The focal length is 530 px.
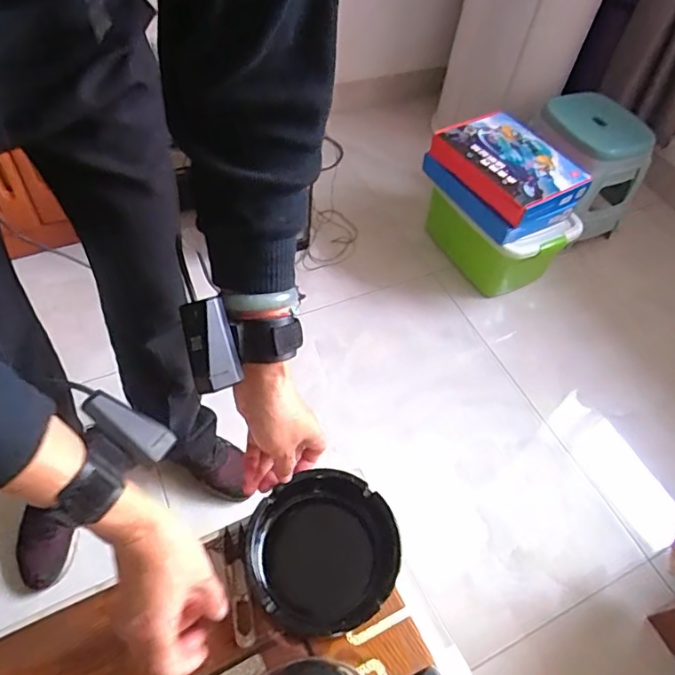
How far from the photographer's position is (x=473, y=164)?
1.209 m

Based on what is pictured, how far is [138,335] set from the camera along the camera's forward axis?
74.9cm

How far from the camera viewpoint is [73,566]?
3.142ft

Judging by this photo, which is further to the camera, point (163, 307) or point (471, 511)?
point (471, 511)

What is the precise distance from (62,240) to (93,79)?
1.255 ft

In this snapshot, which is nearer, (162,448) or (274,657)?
(162,448)

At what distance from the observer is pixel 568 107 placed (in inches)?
56.29

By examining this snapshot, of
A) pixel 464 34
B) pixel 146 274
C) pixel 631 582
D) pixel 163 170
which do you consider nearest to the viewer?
pixel 163 170

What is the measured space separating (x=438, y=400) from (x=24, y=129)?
93.5 cm

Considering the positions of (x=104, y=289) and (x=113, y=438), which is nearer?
(x=113, y=438)

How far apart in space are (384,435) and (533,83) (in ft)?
3.502

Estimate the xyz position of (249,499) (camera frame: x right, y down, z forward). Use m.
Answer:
(-0.166, 0.305, 1.010)

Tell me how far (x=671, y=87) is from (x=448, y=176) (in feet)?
2.519

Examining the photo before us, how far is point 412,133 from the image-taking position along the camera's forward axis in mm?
1779

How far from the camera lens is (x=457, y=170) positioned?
4.104ft

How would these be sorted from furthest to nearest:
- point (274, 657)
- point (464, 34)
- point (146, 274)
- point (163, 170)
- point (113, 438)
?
point (464, 34)
point (146, 274)
point (163, 170)
point (274, 657)
point (113, 438)

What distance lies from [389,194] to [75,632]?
5.038 feet

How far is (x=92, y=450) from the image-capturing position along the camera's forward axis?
37.9 centimetres

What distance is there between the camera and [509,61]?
58.48 inches

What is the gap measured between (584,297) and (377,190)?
28.78 inches

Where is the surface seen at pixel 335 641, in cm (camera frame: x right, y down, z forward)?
(-0.2, 26.4, 46.8)

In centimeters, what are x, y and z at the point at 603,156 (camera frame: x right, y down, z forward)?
(67.0, -45.5, 132.2)

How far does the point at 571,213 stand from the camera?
49.96 inches
